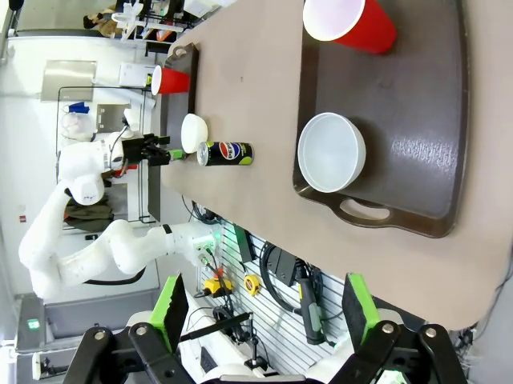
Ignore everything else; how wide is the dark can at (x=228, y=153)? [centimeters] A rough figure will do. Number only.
5
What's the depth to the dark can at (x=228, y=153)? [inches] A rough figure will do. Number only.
24
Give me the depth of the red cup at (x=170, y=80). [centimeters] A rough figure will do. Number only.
82
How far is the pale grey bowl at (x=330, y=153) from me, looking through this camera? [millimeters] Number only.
449
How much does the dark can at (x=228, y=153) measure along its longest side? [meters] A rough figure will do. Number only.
0.12
